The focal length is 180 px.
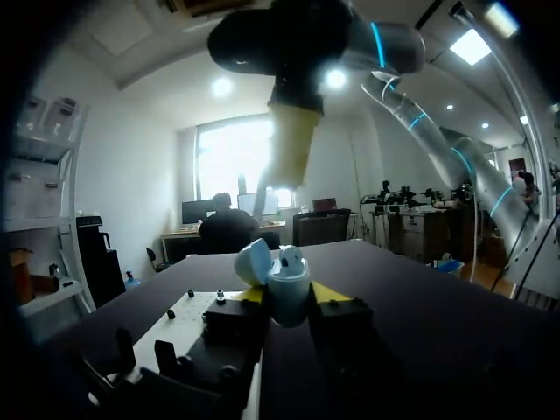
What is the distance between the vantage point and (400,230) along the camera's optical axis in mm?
1738

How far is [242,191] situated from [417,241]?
2.420m

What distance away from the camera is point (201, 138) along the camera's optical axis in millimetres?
2712

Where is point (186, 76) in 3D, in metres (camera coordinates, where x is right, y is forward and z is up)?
(-1.197, 1.466, 1.622)

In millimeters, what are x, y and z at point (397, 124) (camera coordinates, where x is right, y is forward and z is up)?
(1840, 2433, 1502)

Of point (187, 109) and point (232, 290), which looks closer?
point (232, 290)

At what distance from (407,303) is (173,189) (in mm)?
3029

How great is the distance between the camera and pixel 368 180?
9.113 feet

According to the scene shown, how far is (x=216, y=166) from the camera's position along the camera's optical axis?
2730mm

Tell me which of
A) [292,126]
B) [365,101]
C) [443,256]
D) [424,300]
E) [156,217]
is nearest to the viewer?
[292,126]

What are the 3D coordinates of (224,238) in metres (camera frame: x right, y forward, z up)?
(-0.589, 1.620, -0.226)

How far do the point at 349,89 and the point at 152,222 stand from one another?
3241 mm

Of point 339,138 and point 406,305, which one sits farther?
point 339,138

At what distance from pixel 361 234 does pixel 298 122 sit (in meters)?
2.762

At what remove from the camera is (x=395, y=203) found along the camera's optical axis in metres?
1.783

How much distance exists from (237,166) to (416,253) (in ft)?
8.742

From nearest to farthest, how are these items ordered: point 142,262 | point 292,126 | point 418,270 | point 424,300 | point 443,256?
point 292,126
point 424,300
point 418,270
point 443,256
point 142,262

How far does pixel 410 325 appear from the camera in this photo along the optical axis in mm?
153

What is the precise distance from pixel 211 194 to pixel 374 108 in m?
3.016

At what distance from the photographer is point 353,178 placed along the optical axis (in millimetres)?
2796

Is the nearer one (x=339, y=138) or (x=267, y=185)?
(x=267, y=185)

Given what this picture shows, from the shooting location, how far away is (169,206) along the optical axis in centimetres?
231.2

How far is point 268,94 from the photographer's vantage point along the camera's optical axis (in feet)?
7.244
